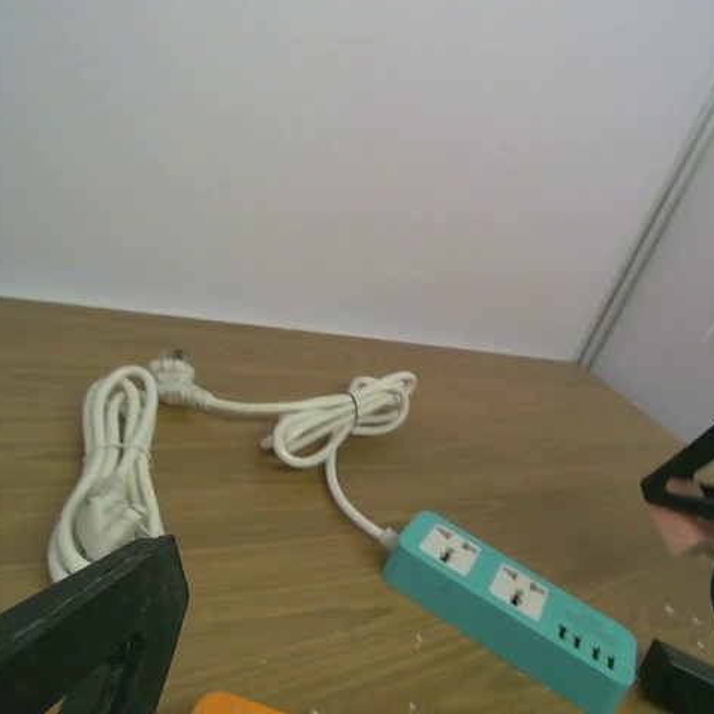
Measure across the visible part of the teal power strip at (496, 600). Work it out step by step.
Physical size ≈ 15.5 cm
Edges: (398, 538), (630, 685)
Size in pixels = √((630 - 398)² + (685 - 538)²) = 275 px
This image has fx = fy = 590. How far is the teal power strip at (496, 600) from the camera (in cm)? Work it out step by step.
Distance = focal length · physical size / size in pixels = 590 · 15.5 / 275 = 33.3 cm
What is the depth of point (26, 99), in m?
0.452
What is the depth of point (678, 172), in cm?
89.8
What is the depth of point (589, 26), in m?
0.692
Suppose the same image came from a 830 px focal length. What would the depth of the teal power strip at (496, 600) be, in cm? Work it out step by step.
Distance = focal length · physical size / size in pixels = 830 · 15.5 / 275 = 46.8 cm
